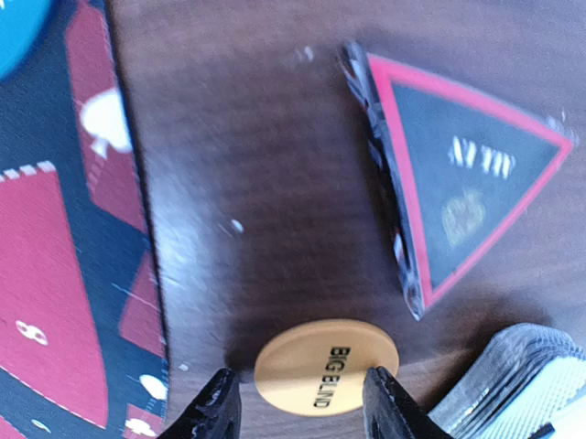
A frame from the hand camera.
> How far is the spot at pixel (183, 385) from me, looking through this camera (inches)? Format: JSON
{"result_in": 3.8}
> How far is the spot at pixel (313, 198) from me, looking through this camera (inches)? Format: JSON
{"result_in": 2.8}
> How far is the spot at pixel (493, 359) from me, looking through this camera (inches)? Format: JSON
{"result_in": 3.2}
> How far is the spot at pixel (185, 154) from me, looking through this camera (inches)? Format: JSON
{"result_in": 2.6}
